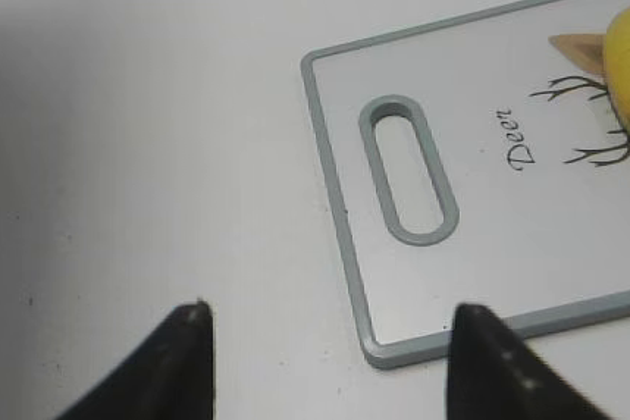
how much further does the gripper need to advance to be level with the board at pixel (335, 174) Estimated 282mm.
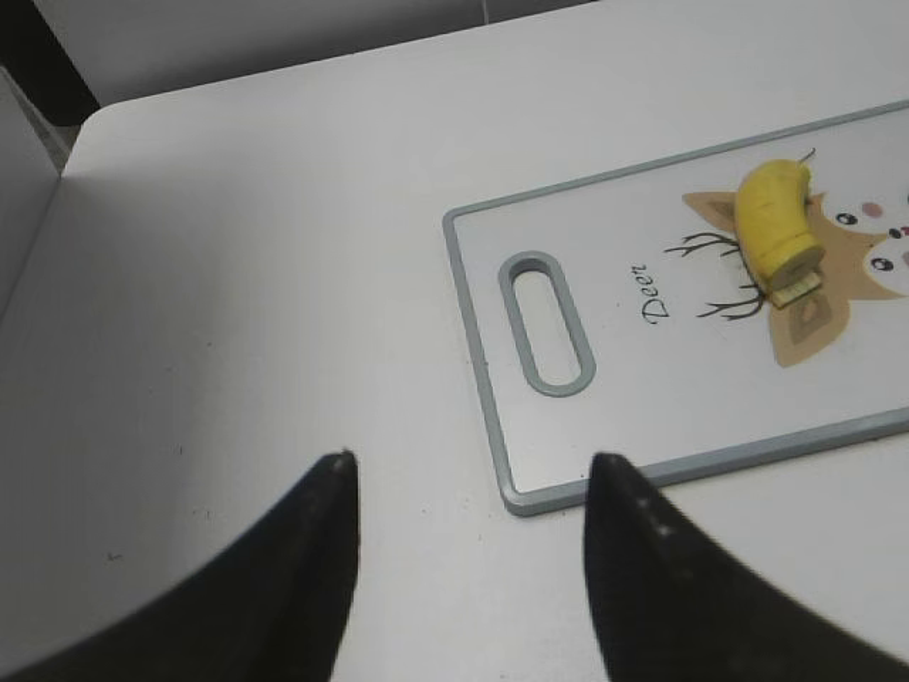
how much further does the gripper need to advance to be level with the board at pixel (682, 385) Estimated 231mm.
